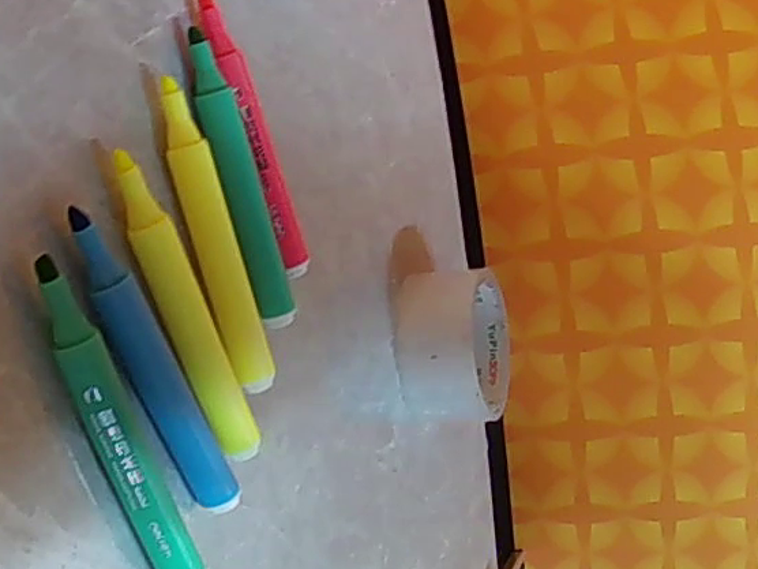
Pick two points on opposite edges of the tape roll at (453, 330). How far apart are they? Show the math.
Physical size ~ 8.3 cm
Edges: (452, 270), (452, 416)
Size in pixels = 416 - 270 = 146 px
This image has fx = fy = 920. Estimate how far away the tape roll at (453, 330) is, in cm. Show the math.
Depth = focal length * physical size / size in pixels = 920 * 8.3 / 146 = 52.3 cm
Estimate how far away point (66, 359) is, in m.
0.255
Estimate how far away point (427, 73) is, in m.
0.600
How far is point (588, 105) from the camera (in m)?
0.676
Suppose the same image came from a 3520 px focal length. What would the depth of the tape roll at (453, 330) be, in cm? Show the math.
Depth = focal length * physical size / size in pixels = 3520 * 8.3 / 146 = 200.1 cm
